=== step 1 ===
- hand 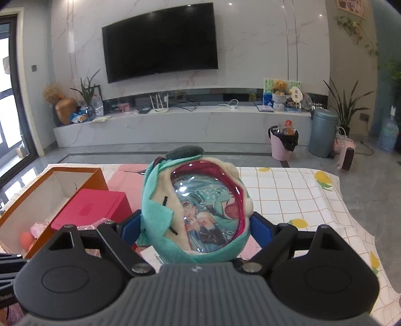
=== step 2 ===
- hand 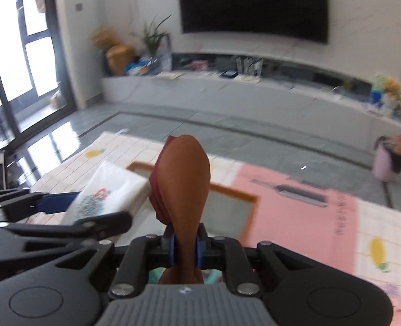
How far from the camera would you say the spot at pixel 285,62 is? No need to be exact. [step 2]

5 ft

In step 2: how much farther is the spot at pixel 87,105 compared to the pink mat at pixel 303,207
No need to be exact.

6 ft

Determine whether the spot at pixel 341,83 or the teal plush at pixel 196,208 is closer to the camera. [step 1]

the teal plush at pixel 196,208

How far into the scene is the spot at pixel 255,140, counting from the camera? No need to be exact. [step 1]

5 ft

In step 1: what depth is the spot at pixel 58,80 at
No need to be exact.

6 ft

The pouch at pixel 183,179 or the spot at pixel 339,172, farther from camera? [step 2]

the spot at pixel 339,172

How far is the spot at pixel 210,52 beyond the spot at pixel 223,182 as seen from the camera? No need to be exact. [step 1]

4 ft

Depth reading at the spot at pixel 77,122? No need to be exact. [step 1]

6 ft

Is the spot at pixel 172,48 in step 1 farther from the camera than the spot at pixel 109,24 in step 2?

no

